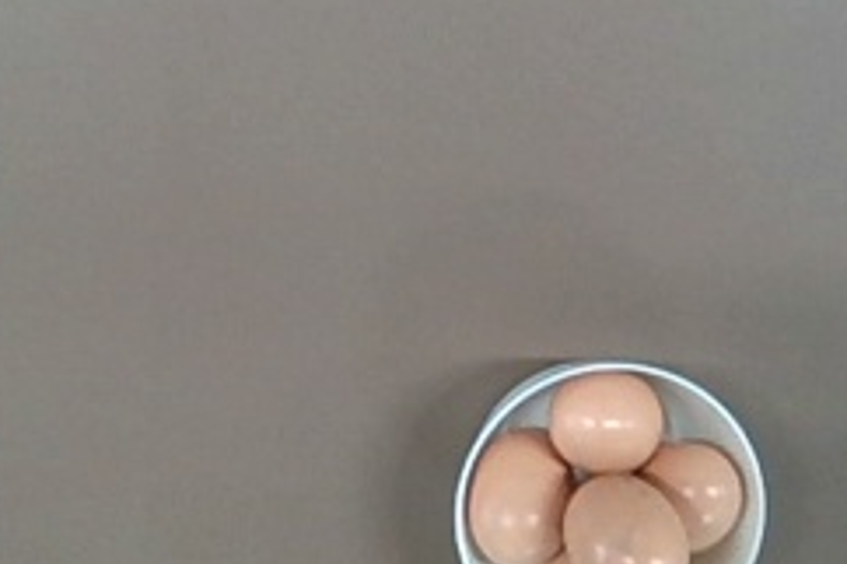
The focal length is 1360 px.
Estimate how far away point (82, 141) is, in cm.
53.9
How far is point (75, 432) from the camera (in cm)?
55.2
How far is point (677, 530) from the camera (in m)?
0.495
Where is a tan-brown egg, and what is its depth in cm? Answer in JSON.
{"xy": [694, 474], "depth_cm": 51.5}
